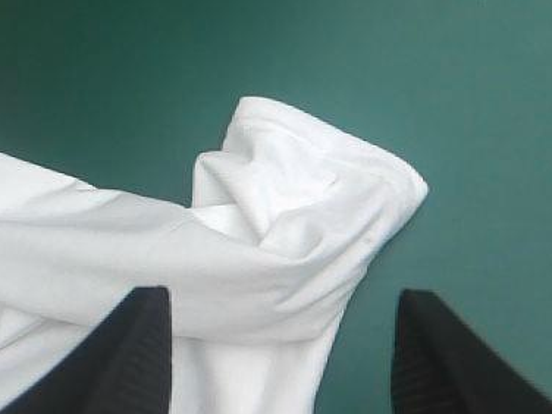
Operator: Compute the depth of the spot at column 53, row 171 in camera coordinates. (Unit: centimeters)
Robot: about 37.3 centimeters
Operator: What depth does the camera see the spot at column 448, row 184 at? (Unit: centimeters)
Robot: about 36.4 centimeters
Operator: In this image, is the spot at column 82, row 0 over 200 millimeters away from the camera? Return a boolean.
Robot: true
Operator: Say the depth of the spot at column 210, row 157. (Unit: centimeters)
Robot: about 36.0 centimeters
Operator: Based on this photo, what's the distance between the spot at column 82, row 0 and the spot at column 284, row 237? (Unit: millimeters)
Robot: about 179 millimeters
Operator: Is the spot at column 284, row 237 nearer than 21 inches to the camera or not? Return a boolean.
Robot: true
